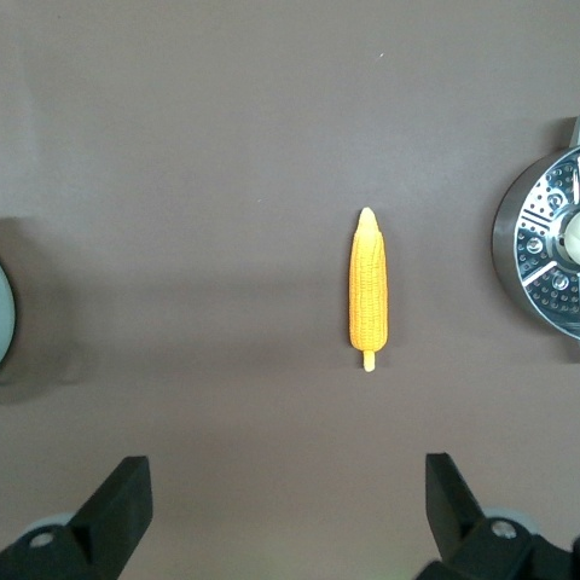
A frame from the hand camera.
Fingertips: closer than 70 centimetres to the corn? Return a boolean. true
